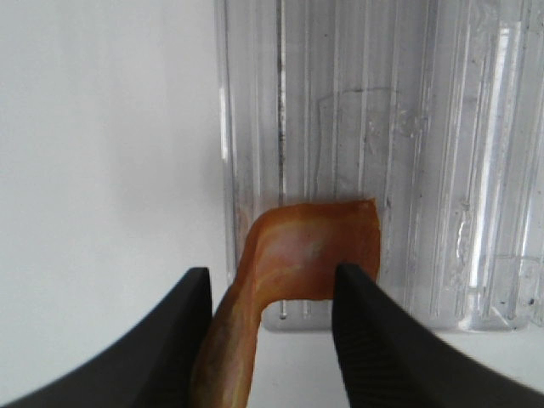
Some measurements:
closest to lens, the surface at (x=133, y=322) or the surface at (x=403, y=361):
The surface at (x=403, y=361)
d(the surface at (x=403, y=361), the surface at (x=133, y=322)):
0.145 m
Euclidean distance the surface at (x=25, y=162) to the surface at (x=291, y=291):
0.119 m
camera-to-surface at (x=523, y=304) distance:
0.183 m
